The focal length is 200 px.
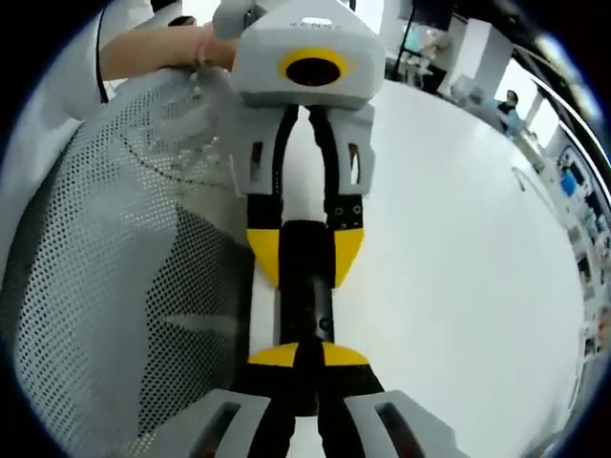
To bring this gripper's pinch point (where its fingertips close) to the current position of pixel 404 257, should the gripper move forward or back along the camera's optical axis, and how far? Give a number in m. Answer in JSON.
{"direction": "forward", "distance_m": 0.046}

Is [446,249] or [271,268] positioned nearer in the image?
[271,268]

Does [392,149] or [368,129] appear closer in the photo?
[368,129]

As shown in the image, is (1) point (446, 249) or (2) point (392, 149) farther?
(2) point (392, 149)

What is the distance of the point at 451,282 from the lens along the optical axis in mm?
163

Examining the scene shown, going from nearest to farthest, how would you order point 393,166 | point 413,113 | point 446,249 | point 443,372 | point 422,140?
point 443,372, point 446,249, point 393,166, point 422,140, point 413,113

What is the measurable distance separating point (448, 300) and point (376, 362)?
9.4cm

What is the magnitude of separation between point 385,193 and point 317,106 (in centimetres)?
13.7

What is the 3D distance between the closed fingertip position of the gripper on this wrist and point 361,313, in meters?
0.038

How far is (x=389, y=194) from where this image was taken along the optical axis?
0.685 feet

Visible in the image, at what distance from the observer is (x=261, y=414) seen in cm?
4.2

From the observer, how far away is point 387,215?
0.194 metres

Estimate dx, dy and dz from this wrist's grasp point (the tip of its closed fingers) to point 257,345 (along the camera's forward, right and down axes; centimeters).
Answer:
(0.1, -4.6, 1.6)

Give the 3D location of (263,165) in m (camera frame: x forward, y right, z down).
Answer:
(0.113, -0.025, -0.048)

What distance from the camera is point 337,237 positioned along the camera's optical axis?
128 mm

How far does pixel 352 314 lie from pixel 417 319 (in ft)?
0.198

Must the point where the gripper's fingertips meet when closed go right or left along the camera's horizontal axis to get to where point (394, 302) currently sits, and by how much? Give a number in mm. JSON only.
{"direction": "right", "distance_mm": 63}

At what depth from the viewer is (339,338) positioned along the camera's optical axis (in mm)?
139

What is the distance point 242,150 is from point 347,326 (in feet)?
0.468

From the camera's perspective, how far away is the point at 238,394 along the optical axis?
4.9 centimetres

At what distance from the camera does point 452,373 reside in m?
0.121

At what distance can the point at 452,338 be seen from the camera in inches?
5.41

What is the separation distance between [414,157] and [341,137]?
0.694ft

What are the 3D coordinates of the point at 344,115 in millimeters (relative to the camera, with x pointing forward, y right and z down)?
(101, 23, -78)

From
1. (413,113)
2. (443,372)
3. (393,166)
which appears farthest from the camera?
(413,113)

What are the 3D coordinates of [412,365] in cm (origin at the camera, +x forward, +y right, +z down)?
(12.8, 8.7, 9.9)

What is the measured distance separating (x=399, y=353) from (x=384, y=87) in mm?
642
